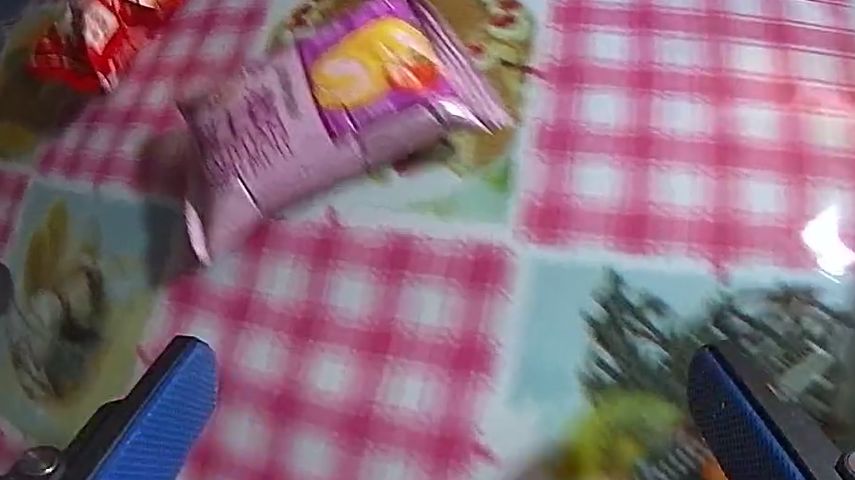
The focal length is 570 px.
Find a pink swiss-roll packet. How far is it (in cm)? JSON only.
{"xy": [373, 88], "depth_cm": 16.4}
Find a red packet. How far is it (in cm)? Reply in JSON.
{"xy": [101, 30], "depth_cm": 21.4}
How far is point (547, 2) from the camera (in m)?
0.206
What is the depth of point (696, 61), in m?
0.181
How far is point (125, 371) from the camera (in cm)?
18.0
